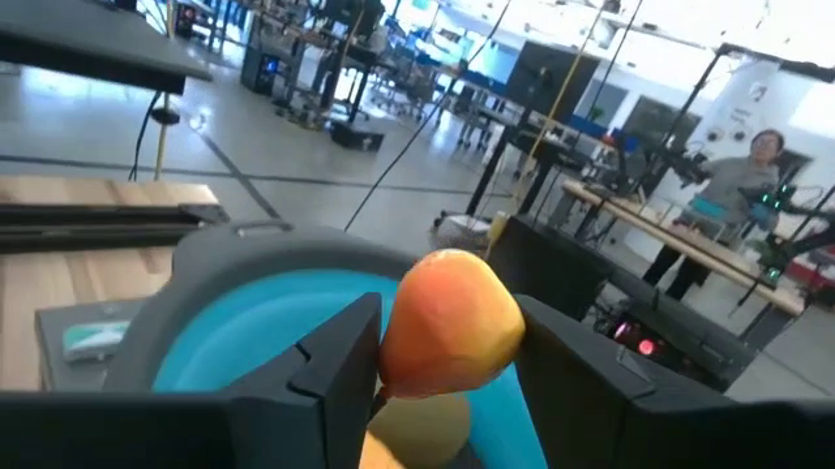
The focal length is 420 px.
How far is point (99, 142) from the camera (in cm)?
244.5
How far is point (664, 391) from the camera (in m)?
0.06
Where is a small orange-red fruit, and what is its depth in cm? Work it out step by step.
Position in the image: (452, 312)
Edge pixels: (452, 249), (452, 392)
Size in the image = 392 − 249 = 143 px
Real size ≈ 3.2 cm
Depth = focal length × real size / size in the image = 420 × 3.2 / 143 = 9.4 cm
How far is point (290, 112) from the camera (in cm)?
436.9
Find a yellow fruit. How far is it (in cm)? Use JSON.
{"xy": [420, 421], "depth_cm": 19.1}
